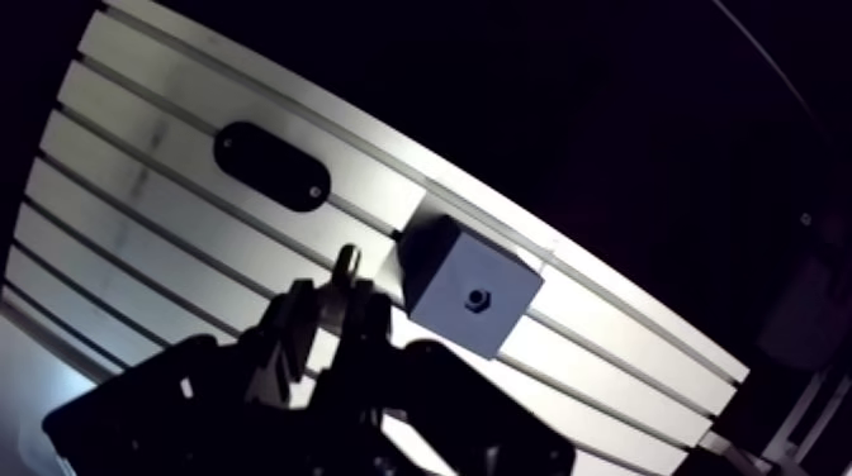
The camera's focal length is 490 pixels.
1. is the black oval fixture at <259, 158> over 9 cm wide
no
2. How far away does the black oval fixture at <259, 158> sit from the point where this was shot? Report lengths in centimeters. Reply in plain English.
The black oval fixture at <259, 158> is at a depth of 36.2 cm.
